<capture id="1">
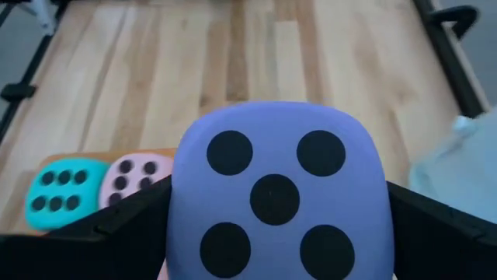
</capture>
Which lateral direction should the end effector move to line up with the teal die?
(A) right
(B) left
B
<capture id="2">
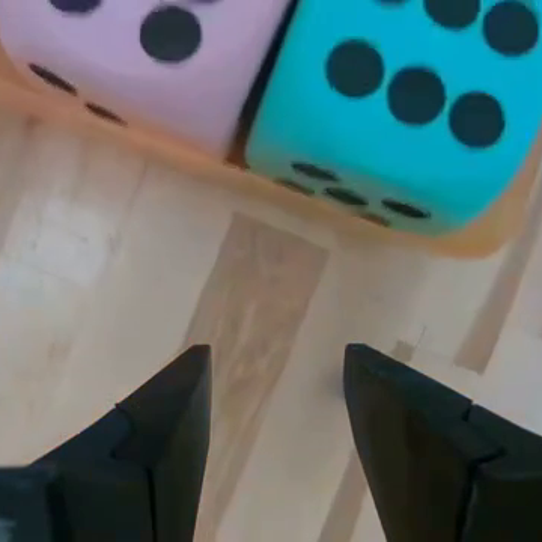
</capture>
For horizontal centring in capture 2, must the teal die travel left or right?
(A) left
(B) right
A
